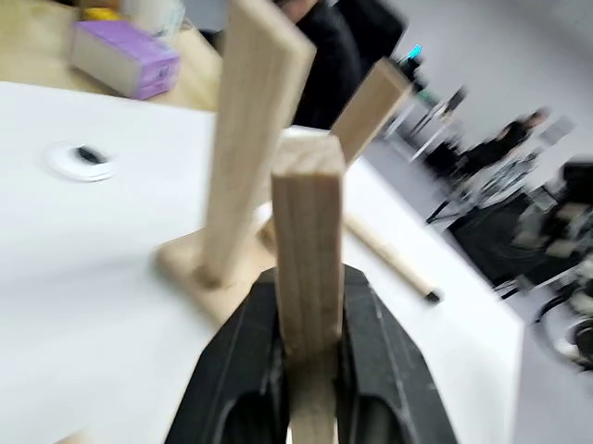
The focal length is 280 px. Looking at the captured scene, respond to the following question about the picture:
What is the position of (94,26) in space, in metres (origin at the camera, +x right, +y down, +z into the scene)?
(-0.299, -0.309, 0.393)

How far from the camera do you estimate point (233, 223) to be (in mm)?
198

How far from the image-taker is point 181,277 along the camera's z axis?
0.256 metres

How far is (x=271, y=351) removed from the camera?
5.8 cm

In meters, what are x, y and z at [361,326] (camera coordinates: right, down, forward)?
(0.012, 0.018, 0.060)

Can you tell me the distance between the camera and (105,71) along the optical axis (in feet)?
1.355

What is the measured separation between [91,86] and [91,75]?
0.085 feet

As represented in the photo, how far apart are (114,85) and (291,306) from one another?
529 millimetres

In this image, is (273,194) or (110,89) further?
(110,89)

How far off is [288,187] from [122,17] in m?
0.650

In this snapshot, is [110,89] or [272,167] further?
[110,89]

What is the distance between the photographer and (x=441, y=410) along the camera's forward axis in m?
0.049

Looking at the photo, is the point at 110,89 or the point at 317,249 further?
the point at 110,89

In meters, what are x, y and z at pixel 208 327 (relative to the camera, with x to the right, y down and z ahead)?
(-0.090, 0.077, 0.257)

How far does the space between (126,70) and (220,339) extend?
50.9 centimetres

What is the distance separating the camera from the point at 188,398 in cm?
5.3

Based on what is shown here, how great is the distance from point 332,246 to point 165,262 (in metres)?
0.243

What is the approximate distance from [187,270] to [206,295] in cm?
2.8

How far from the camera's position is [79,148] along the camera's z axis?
0.981 ft

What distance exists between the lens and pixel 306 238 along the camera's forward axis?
0.177 feet

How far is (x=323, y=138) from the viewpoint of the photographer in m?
0.064
